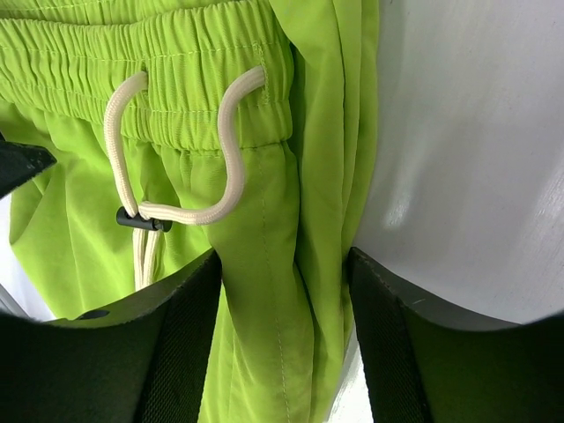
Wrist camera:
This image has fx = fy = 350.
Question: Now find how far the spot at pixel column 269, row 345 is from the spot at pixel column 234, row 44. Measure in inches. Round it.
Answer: Somewhere around 5in.

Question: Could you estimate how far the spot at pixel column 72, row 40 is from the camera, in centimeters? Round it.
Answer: Depth: 19cm.

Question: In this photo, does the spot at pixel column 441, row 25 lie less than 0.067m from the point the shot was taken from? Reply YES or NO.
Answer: NO

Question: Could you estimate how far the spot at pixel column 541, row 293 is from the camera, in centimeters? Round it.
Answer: The depth is 12cm.

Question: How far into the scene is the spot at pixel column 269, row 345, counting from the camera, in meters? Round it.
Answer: The depth is 0.15m.

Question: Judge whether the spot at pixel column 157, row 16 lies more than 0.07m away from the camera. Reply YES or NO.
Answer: YES

